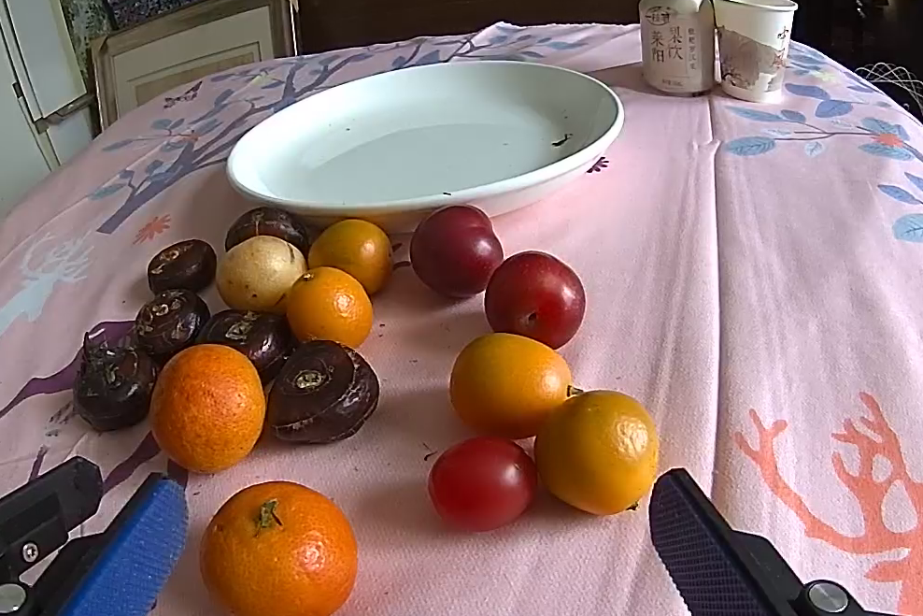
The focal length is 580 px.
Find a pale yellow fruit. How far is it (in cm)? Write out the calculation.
Position in the image: (258, 270)
Opposite edges: (259, 310), (262, 236)
Apparent size = √((262 − 259)² + (310 − 236)²) = 74 px
Actual size ≈ 3.4 cm
Distance from the camera = focal length × actual size ÷ apparent size = 580 × 3.4 ÷ 74 = 26.6 cm
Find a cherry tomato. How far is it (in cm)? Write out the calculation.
Position in the image: (481, 480)
Opposite edges: (433, 501), (533, 464)
Apparent size = √((533 − 433)² + (501 − 464)²) = 107 px
Actual size ≈ 3.1 cm
Distance from the camera = focal length × actual size ÷ apparent size = 580 × 3.1 ÷ 107 = 16.8 cm
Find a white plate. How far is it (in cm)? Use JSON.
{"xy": [388, 148], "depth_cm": 39.6}
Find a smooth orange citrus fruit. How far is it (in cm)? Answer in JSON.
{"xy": [278, 557], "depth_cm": 13.4}
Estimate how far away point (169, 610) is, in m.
0.156
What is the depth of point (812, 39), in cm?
87.1
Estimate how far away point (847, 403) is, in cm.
16.5
